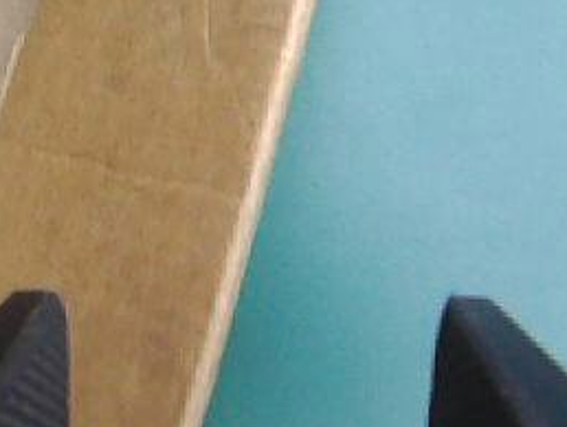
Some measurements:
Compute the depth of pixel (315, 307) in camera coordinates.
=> 29.1cm.
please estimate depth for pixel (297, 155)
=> 29.1cm.
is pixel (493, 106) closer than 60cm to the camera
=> Yes.
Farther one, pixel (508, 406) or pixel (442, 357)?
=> Pixel (442, 357).
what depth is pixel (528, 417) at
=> 9.5cm.
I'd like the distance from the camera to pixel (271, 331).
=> 29.1cm.
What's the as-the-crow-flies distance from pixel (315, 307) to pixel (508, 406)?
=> 19.4cm.
